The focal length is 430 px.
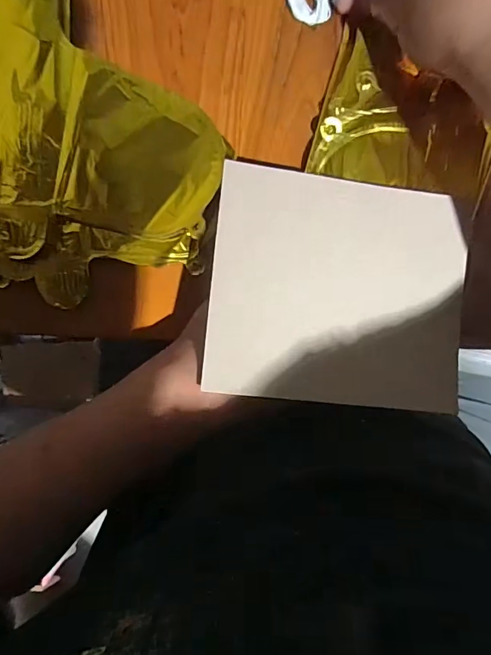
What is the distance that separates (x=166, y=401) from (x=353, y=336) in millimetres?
141

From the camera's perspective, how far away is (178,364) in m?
0.305

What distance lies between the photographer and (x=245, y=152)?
34.1cm

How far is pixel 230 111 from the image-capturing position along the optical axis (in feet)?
1.116

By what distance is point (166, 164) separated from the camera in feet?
1.095

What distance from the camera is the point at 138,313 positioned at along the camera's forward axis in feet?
1.141

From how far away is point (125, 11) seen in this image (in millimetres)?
334

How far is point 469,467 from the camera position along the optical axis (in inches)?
12.26

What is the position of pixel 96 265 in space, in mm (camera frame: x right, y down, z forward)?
(-117, -48, 340)

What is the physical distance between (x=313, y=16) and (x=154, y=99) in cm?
13.8

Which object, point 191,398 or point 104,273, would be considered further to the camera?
point 104,273

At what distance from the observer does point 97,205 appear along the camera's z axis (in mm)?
331

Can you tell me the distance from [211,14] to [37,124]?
15.8 cm

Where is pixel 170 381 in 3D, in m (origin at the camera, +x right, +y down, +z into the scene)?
(-0.052, 0.037, 0.297)

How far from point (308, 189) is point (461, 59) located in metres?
0.119

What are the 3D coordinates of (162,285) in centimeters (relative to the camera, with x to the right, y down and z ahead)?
(-6.6, -3.4, 34.4)

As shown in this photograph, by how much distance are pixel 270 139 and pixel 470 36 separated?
14.5 centimetres

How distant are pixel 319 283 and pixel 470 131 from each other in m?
0.165

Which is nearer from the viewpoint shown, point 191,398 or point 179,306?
point 191,398

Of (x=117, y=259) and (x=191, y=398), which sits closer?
(x=191, y=398)

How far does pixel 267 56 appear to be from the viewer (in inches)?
13.35
